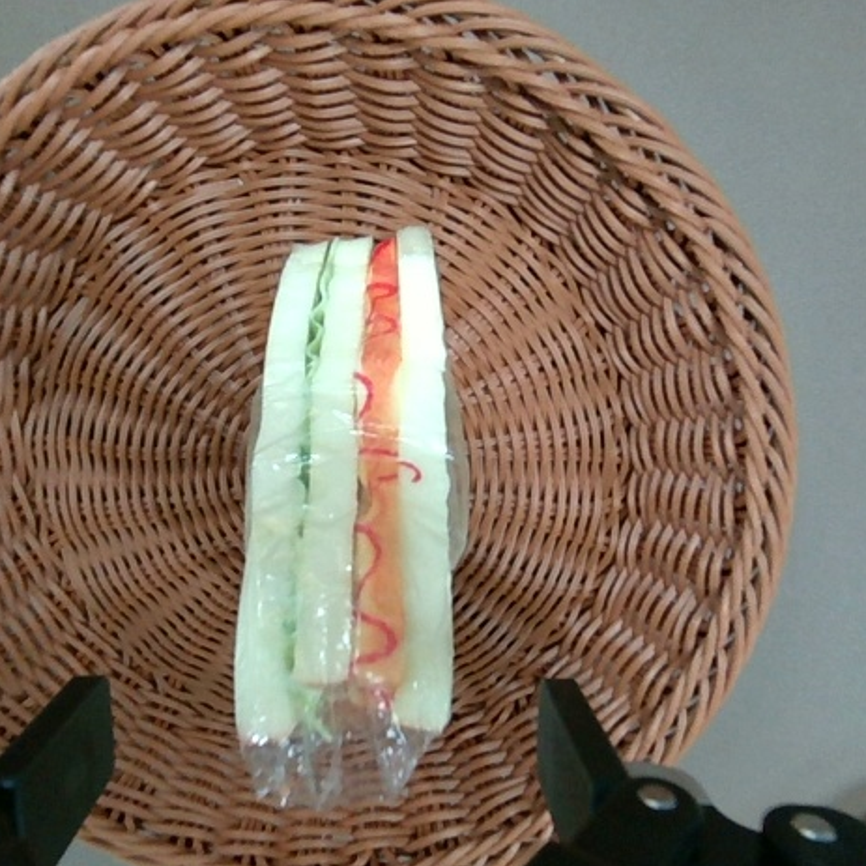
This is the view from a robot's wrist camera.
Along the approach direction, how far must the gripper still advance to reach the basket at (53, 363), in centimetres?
10.8 cm

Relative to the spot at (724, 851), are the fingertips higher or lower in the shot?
Higher

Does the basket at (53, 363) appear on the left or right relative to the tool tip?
Left

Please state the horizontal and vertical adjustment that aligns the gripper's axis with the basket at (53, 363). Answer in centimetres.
10.6 cm left; 6.9 cm up

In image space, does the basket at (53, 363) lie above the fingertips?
Yes

